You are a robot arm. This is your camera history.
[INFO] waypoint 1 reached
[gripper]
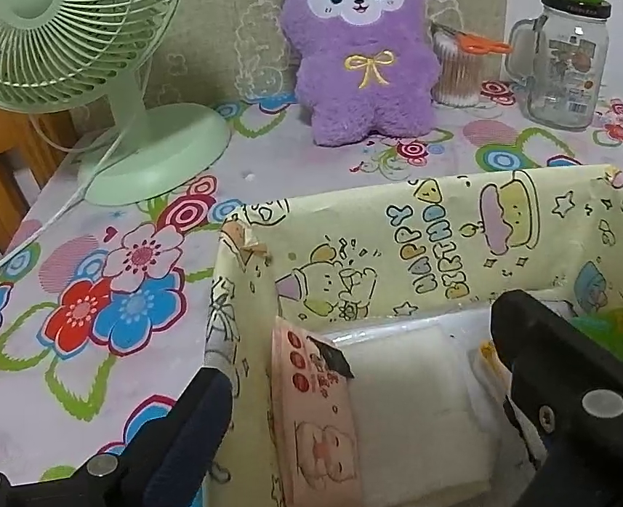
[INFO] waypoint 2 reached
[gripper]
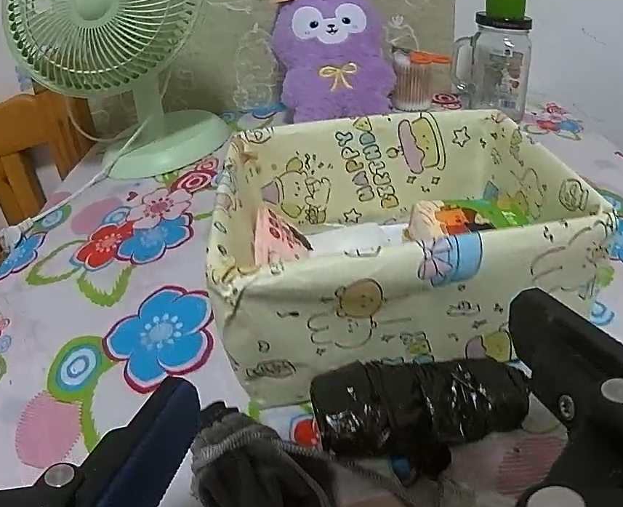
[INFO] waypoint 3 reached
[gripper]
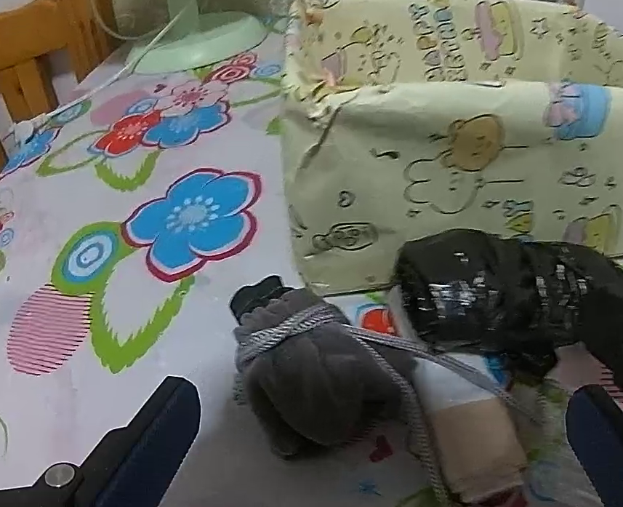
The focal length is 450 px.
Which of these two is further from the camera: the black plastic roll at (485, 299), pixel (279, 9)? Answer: pixel (279, 9)
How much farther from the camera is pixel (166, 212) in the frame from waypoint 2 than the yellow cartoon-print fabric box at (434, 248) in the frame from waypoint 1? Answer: 21.7 cm
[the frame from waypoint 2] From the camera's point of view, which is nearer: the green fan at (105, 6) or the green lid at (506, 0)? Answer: the green fan
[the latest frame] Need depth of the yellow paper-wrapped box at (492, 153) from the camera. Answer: about 14.2 cm
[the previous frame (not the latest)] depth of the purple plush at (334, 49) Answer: about 48.5 cm
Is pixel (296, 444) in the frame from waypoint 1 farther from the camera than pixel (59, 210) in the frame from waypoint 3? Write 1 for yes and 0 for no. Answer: 0
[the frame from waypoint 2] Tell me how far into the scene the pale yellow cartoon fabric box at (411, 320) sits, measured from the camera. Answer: about 19.6 cm
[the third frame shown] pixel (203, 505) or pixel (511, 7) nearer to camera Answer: pixel (203, 505)
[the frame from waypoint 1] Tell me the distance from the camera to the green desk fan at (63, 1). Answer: about 23.2 cm
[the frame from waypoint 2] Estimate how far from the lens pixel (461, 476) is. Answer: about 18.8 cm
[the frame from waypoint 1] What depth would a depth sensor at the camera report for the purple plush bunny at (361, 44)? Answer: about 36.5 cm
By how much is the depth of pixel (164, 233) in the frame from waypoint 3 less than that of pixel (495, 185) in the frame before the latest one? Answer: 5.7 cm
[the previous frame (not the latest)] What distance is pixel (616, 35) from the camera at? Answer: about 55.7 cm
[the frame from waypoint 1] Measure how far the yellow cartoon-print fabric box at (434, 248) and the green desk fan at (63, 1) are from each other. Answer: about 28.4 cm
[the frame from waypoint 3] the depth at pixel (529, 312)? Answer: about 14.2 cm
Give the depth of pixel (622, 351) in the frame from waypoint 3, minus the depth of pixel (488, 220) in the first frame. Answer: -12.5 cm
